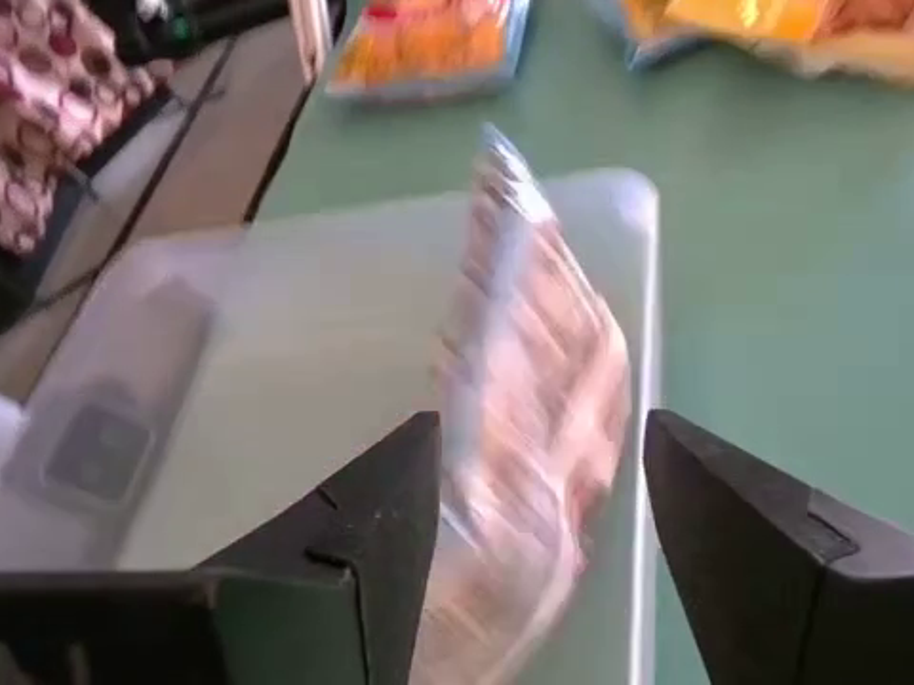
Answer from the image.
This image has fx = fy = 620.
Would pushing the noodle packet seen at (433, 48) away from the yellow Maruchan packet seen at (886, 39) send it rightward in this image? No
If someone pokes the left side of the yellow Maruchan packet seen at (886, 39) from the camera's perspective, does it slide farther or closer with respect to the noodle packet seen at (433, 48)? Farther
